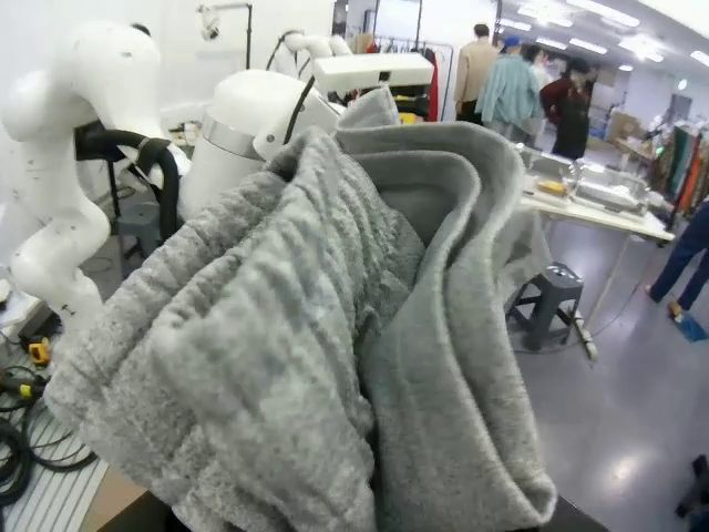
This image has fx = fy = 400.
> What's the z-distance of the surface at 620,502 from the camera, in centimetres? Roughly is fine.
127
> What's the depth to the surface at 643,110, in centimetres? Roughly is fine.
424
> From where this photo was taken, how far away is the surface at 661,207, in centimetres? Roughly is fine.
331
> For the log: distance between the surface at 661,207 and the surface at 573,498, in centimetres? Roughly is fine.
348
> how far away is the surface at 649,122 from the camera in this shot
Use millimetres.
4283
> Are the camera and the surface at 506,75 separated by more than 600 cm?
No.
